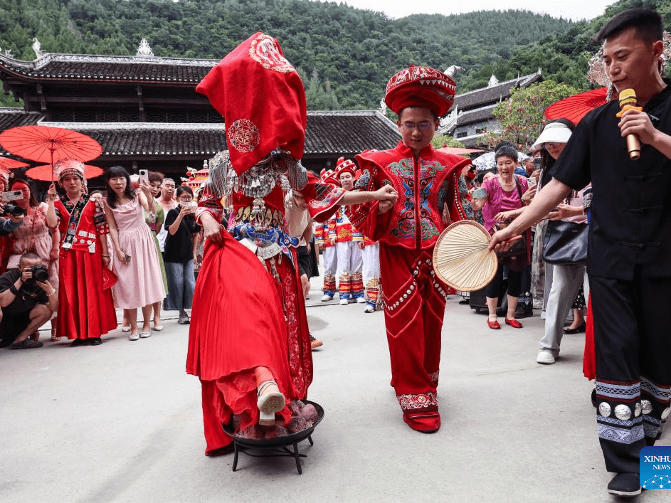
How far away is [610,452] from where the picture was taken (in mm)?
2039

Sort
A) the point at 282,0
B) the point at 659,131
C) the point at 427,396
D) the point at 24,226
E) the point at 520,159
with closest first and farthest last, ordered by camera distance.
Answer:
the point at 659,131, the point at 427,396, the point at 24,226, the point at 520,159, the point at 282,0

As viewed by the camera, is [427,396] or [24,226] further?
[24,226]

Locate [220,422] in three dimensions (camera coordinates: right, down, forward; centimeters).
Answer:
(-60, 90, 248)

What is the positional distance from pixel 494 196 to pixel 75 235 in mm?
4742

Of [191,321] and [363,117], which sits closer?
[191,321]

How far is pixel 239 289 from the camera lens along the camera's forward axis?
2362 millimetres

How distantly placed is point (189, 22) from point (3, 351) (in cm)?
5060

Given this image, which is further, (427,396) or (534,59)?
(534,59)

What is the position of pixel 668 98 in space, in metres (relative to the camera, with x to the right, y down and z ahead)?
(1.43, -0.66, 2.04)

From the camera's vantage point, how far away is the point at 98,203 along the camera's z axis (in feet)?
17.9

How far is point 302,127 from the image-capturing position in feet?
8.16

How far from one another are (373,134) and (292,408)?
58.5 feet

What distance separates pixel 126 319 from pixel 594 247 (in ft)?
18.3

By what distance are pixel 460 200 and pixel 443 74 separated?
0.78 meters

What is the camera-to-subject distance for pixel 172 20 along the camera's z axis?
49546 mm

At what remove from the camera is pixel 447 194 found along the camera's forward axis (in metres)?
3.10

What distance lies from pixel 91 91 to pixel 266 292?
56.9ft

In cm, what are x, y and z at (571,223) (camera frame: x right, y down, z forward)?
(199, -23, 401)

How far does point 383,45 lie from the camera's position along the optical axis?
6170 centimetres

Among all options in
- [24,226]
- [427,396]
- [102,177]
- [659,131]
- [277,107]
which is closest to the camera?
[659,131]

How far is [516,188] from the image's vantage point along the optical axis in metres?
5.33

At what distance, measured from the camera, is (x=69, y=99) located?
53.4 ft
